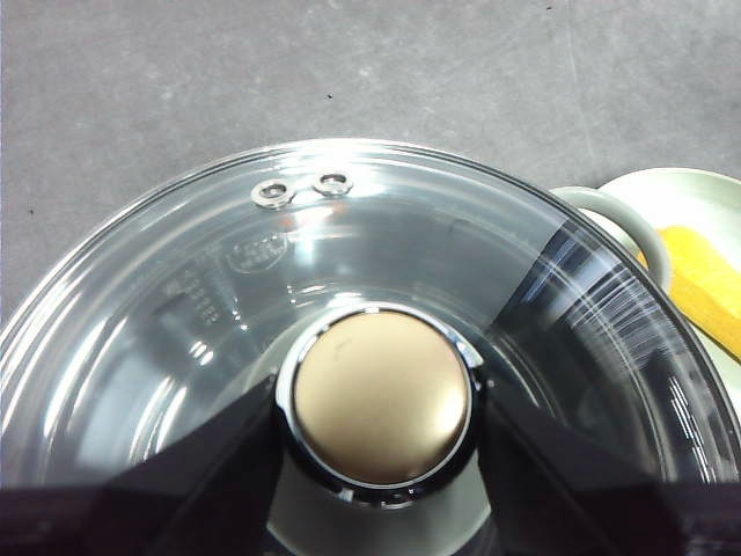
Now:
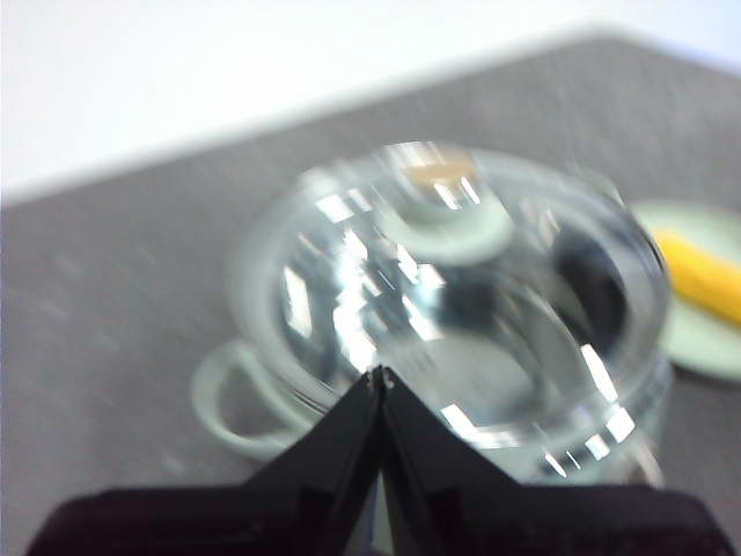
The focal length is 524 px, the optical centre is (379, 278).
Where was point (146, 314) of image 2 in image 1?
out of view
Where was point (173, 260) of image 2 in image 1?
out of view
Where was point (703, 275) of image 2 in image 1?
[716, 293]
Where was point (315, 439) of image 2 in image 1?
on the gripper
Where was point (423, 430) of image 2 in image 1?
on the gripper
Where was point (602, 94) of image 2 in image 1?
out of view
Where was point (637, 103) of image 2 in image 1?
out of view
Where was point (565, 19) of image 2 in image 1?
out of view
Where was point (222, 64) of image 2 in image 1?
out of view
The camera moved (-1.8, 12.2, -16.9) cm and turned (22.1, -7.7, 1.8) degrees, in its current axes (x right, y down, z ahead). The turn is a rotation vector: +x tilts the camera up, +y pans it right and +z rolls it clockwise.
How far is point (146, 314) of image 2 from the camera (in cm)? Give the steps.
Same point in image 1: out of view, so can't triangulate
Depth: about 50.0 cm
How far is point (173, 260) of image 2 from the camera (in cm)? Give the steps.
Same point in image 1: out of view, so can't triangulate
Depth: about 56.3 cm
